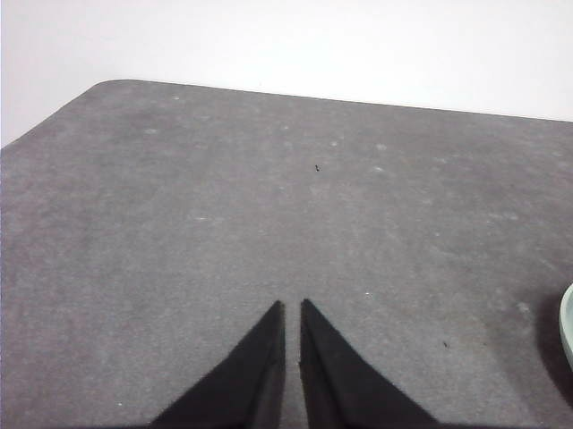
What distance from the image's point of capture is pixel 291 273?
31.8 centimetres

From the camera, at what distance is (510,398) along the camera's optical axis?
0.244 metres

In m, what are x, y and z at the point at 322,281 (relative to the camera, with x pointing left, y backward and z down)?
(-0.023, -0.314, 0.051)

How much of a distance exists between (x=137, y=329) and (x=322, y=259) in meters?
0.150

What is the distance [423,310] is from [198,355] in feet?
0.529

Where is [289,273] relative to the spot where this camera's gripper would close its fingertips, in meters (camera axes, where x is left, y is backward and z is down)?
(0.004, -0.195, 0.016)

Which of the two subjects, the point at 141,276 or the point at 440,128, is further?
the point at 440,128

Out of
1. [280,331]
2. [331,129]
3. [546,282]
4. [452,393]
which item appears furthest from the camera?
[331,129]

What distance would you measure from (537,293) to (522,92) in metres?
0.507

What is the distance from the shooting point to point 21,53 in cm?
65.1

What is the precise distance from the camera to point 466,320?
0.966 ft

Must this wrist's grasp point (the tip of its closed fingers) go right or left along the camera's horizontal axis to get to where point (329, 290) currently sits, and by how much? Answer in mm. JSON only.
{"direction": "right", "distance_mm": 27}

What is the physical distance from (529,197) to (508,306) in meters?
0.211

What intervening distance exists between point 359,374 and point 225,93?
652 mm

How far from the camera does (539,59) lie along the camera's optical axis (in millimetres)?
672

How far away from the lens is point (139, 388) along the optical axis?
225mm

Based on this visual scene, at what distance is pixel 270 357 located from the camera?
0.089 metres

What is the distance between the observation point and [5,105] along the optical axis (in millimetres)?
697

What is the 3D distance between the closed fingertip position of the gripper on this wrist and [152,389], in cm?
14.5

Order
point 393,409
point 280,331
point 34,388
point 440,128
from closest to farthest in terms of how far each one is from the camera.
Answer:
point 393,409 < point 280,331 < point 34,388 < point 440,128

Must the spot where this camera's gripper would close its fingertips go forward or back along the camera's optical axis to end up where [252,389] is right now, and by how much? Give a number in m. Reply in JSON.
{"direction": "back", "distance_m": 0.047}

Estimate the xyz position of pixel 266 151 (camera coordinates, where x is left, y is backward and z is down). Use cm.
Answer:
(3.3, -50.3, -7.9)

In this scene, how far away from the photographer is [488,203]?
44.8 cm

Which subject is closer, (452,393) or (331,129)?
(452,393)

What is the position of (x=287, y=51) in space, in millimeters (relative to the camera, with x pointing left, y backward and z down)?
(9, -659, -265)

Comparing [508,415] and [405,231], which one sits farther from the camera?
[405,231]

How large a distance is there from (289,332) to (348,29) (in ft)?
1.752
